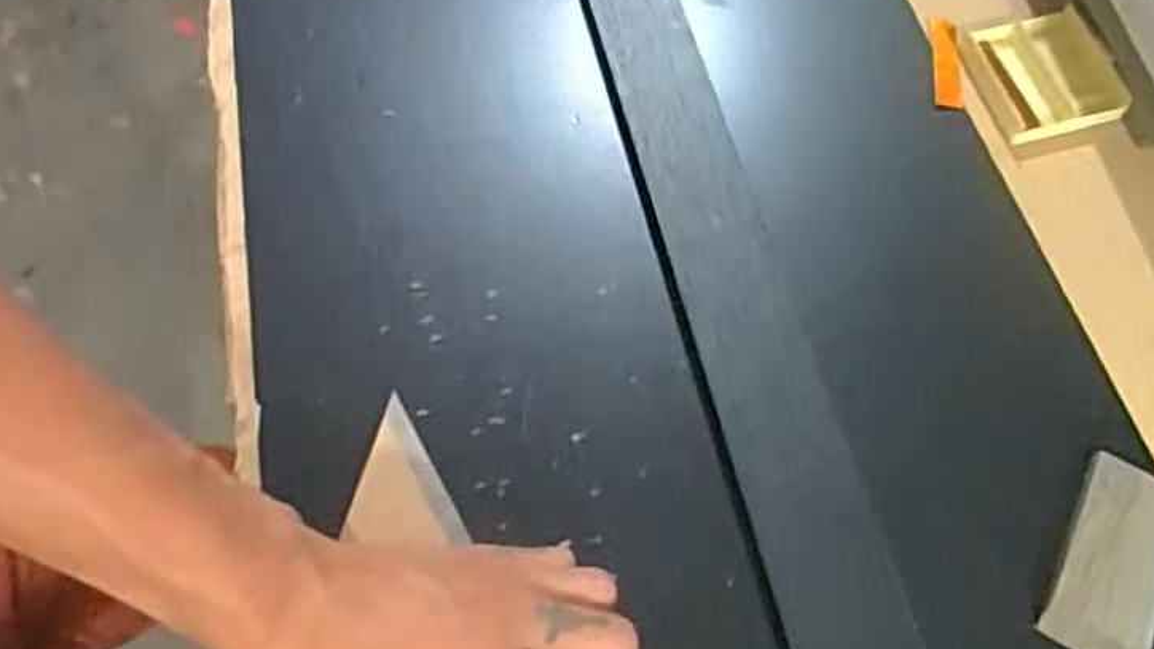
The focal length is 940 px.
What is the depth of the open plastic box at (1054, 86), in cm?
52.2
